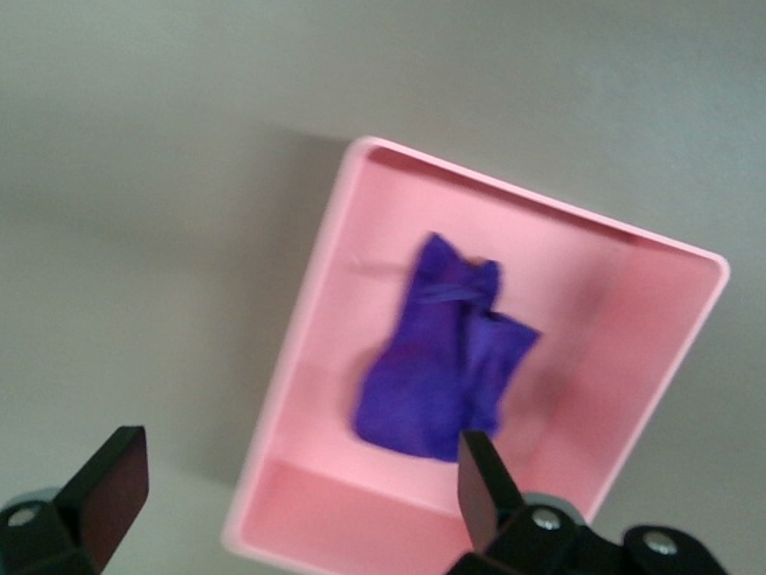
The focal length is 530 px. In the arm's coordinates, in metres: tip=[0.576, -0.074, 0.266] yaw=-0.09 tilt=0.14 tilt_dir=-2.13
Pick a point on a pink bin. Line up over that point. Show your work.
Pink bin: pixel (618, 297)
Where the gripper would land: (348, 241)
Error right in the image ≈ 0.214 m
Error up in the image ≈ -0.043 m
Image right, in the arm's axes = (cos(yaw), sin(yaw)) = (cos(-0.09), sin(-0.09)) = (0.996, -0.090)
Image up, in the arm's axes = (-sin(yaw), cos(yaw)) = (0.090, 0.996)
Move = error right × image right + error up × image up = 0.214 × (0.996, -0.090) + (-0.043) × (0.090, 0.996) = (0.209, -0.062) m
Goal = tip + move = (0.576, -0.074) + (0.209, -0.062) = (0.785, -0.136) m
Distance to move = √(0.209² + (-0.062)²) = 0.218 m
Lined up already (within 0.02 m)? 0.218 ≥ 0.02, so no
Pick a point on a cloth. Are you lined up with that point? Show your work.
Cloth: pixel (437, 384)
Where the gripper would land: (348, 241)
Error right in the image ≈ 0.070 m
Error up in the image ≈ -0.107 m
Image right, in the arm's axes = (cos(yaw), sin(yaw)) = (cos(-0.09), sin(-0.09)) = (0.996, -0.090)
Image up, in the arm's axes = (-sin(yaw), cos(yaw)) = (0.090, 0.996)
Move = error right × image right + error up × image up = 0.070 × (0.996, -0.090) + (-0.107) × (0.090, 0.996) = (0.060, -0.113) m
Goal = tip + move = (0.576, -0.074) + (0.060, -0.113) = (0.636, -0.187) m
Distance to move = √(0.060² + (-0.113)²) = 0.128 m
Lined up (within 0.02 m)? 0.128 ≥ 0.02, so no
